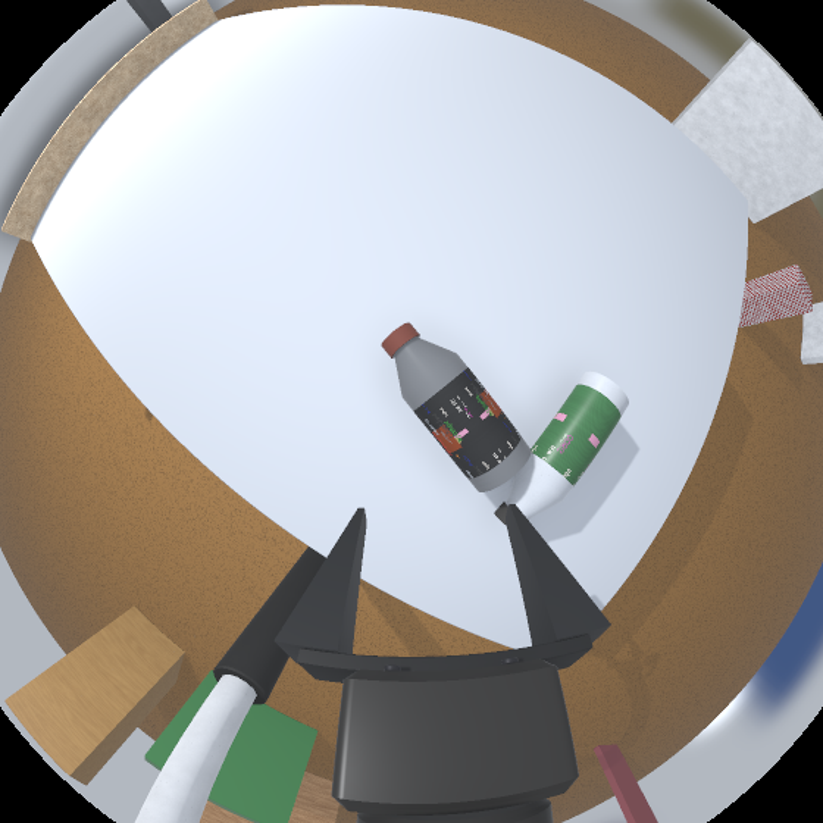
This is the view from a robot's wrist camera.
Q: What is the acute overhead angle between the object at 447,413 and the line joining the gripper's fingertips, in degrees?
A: 52
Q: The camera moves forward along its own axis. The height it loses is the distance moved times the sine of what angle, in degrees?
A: 87
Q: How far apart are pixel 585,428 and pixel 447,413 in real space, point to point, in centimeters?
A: 11.4
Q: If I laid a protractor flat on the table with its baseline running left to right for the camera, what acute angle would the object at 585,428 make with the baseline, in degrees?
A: 52
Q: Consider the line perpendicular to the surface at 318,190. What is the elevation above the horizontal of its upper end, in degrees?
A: 90
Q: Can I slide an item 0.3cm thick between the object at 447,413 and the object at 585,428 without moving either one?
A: yes
